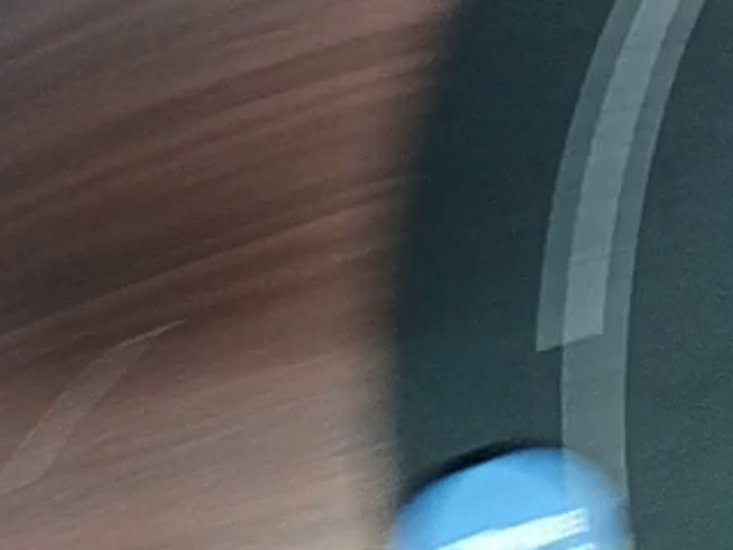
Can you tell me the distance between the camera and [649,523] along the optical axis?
0.586 ft

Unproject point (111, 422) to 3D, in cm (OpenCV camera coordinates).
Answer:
(-5.9, 3.5, 17.1)

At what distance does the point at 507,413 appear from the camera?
0.176 m

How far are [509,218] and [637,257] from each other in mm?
34

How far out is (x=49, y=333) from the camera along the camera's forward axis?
17.0cm

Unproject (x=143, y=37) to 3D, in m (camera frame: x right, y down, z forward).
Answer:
(-0.053, -0.056, 0.172)

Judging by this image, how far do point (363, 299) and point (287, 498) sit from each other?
0.163ft

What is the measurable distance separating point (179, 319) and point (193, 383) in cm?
1.5

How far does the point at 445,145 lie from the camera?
0.176 m

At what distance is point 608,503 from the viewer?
17.7 centimetres

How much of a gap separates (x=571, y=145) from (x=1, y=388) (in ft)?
0.485

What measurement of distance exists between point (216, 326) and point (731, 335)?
5.00 inches

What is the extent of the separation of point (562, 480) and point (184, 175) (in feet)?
0.374

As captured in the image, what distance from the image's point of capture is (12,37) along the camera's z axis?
169 millimetres

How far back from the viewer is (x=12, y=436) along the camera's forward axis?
0.169 m

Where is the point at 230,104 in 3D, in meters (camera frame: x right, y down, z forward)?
(-0.032, -0.039, 0.173)

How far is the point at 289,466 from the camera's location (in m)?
0.174

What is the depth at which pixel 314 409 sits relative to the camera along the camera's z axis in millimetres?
174
